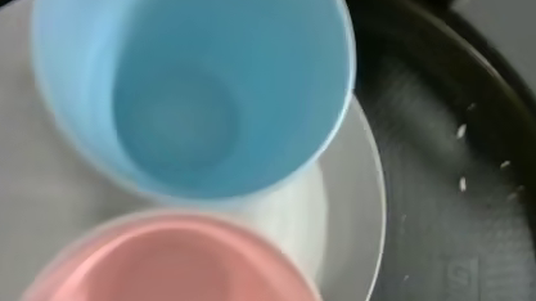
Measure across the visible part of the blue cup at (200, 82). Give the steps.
Actual size ≈ 7.4 cm
Edges: (37, 82), (352, 82)
Size in the image = 352 - 37 = 315 px
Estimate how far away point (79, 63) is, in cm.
10.4
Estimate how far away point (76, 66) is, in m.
0.10
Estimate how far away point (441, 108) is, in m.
0.22
